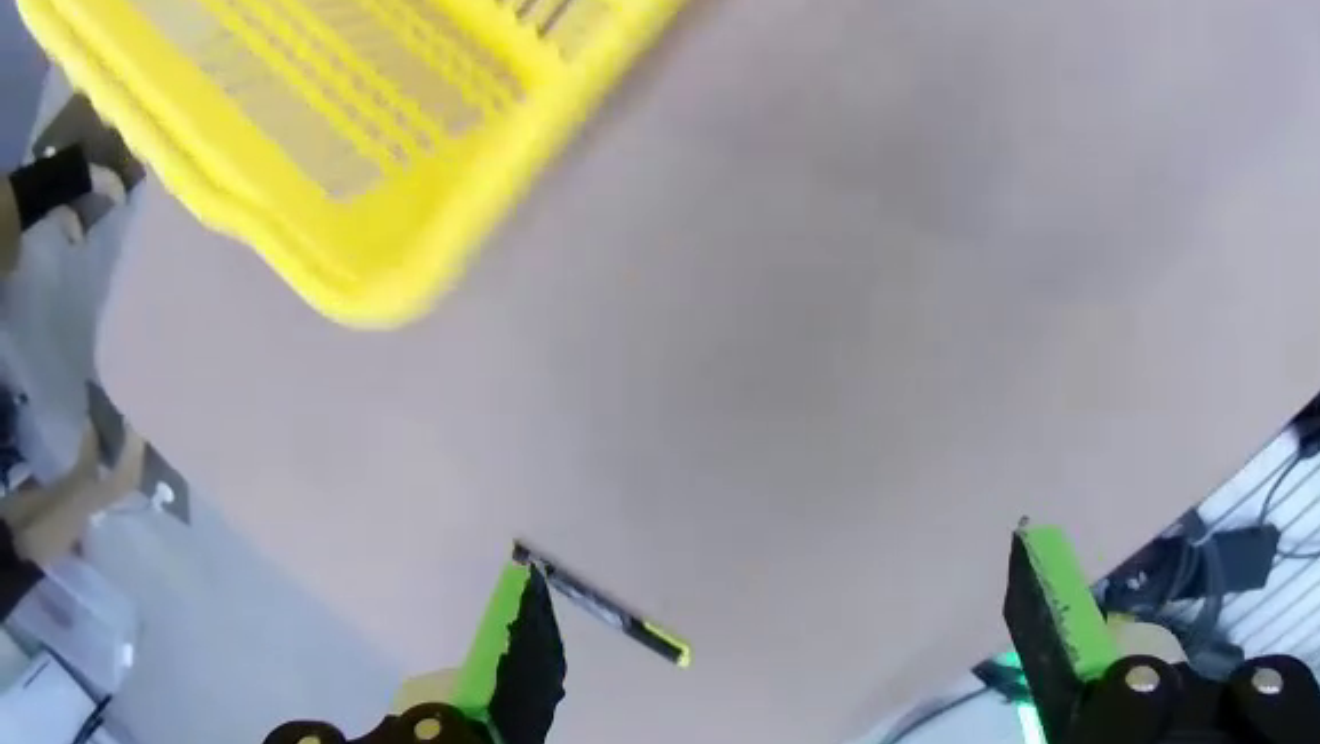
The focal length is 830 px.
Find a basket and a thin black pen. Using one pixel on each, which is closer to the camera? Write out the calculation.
Basket: at (346, 53), depth ≈ 28.1 cm
Thin black pen: at (598, 603), depth ≈ 48.9 cm
Compare the depths: 28.1 < 48.9
Answer: basket
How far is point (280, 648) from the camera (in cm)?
200.1
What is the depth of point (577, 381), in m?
0.43
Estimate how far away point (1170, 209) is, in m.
0.35
